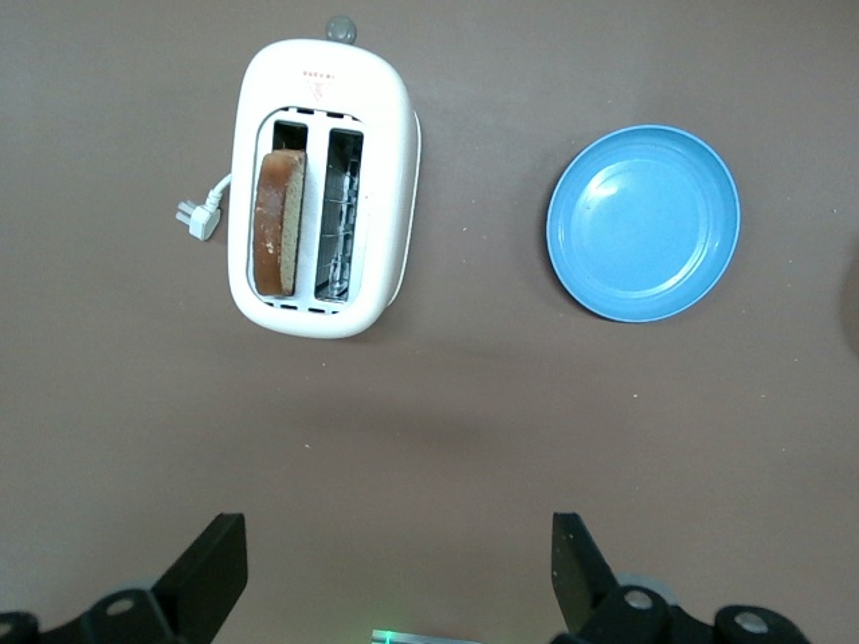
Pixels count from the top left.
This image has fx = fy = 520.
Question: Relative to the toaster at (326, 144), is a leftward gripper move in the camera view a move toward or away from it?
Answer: toward

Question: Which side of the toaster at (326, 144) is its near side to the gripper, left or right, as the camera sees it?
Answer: right

